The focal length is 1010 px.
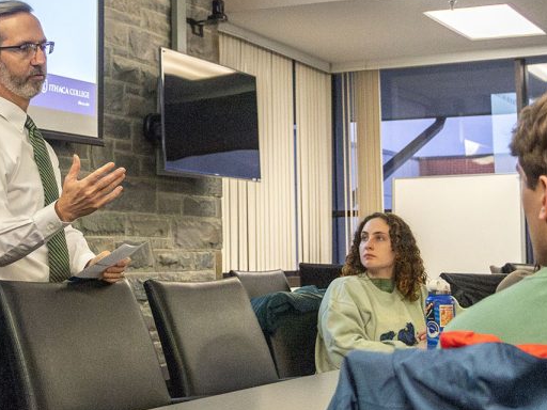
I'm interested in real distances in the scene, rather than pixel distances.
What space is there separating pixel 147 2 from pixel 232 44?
123 centimetres

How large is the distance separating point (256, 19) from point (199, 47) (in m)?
0.54

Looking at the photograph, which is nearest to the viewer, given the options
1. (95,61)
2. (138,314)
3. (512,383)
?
(512,383)

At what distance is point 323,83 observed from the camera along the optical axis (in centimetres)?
772

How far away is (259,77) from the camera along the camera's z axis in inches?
267

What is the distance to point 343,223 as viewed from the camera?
25.4 feet

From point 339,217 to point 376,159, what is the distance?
1.74ft

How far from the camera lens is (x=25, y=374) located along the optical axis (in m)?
1.94

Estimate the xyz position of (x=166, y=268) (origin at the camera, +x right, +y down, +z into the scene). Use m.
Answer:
(-0.55, 0.32, 5.24)

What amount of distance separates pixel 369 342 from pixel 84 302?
1086 mm

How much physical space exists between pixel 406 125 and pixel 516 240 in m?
1.33

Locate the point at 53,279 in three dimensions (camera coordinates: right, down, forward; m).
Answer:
(-0.60, 0.20, 2.79)

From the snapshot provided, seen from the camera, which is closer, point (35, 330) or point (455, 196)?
point (35, 330)

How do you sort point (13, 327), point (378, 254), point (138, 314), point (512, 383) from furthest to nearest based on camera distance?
point (378, 254)
point (138, 314)
point (13, 327)
point (512, 383)

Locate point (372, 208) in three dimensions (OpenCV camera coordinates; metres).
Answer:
(0.76, 0.03, 7.67)

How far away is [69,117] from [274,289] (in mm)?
1380

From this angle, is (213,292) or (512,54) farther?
(512,54)

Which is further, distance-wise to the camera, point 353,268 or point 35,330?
point 353,268

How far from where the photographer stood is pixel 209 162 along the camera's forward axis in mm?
5420

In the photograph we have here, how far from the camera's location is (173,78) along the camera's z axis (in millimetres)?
5155

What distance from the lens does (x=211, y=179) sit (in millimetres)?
5707

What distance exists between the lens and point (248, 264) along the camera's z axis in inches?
254

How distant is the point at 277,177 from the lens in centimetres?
691
